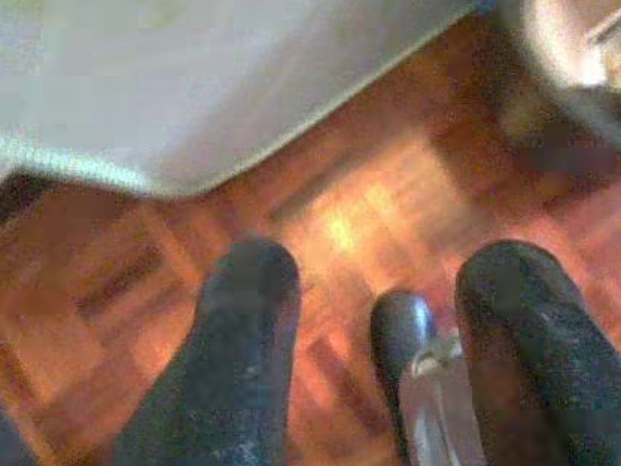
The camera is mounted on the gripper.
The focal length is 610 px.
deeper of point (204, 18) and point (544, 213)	point (544, 213)
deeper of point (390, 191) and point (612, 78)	point (390, 191)
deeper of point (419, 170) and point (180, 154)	point (419, 170)
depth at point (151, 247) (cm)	66.0
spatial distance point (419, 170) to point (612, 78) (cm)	22.4
